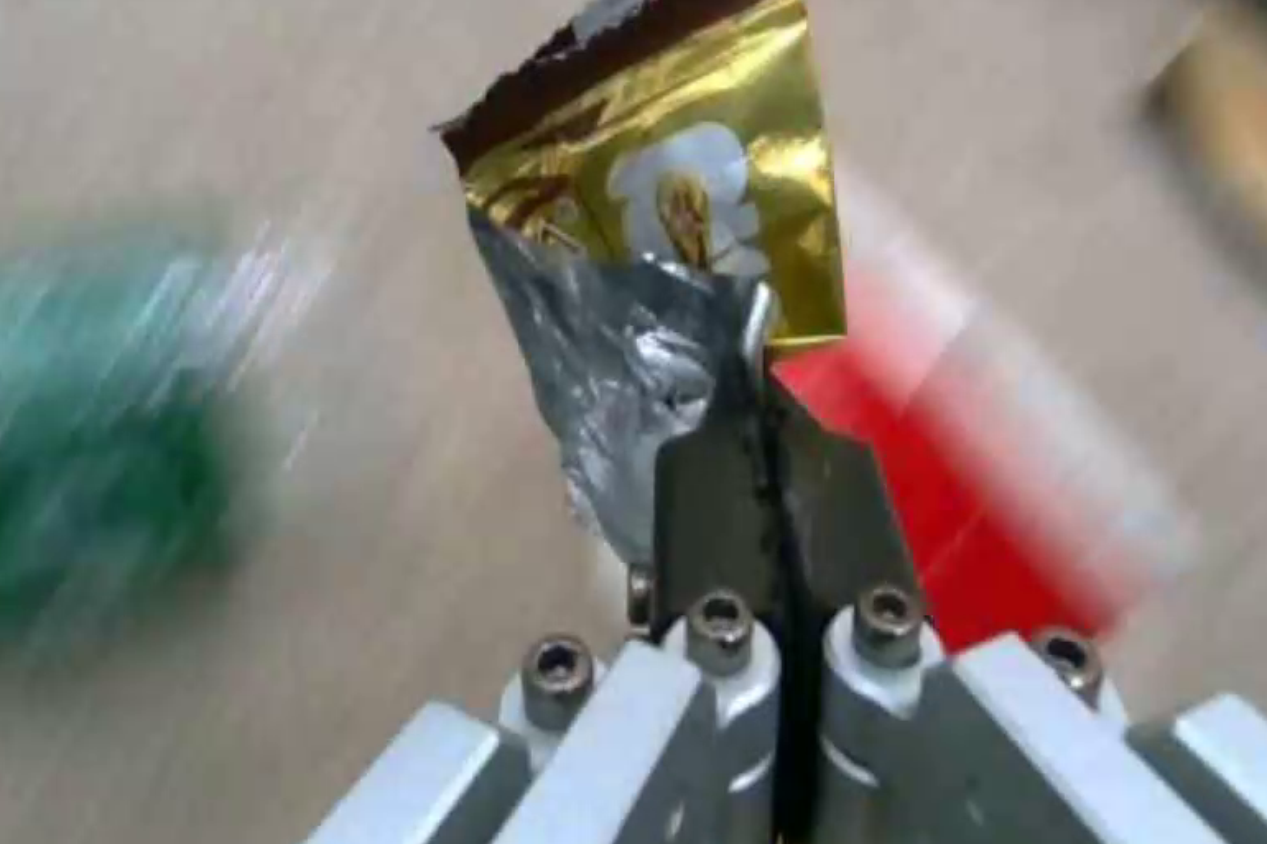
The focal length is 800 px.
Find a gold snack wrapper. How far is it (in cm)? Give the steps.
Location: (657, 135)
Edges: (463, 184), (823, 124)
Apparent size = √((823 − 463)² + (184 − 124)²) = 365 px
Real size ≈ 6.1 cm
Distance from the camera = focal length × real size ÷ apparent size = 800 × 6.1 ÷ 365 = 13.4 cm
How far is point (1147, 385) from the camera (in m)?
0.379
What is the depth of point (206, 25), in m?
0.297
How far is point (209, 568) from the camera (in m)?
0.193
